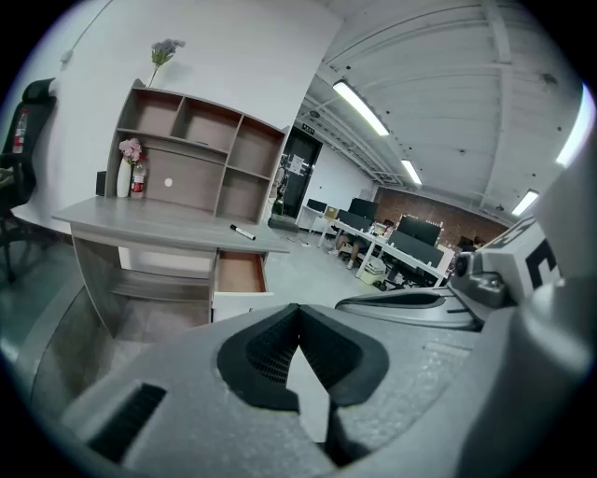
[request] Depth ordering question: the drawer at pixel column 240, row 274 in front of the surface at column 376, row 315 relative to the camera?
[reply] No.
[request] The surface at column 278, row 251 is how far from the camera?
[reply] I'd say 0.57 m.
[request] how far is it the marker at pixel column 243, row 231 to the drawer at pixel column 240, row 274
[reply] ~0.18 m
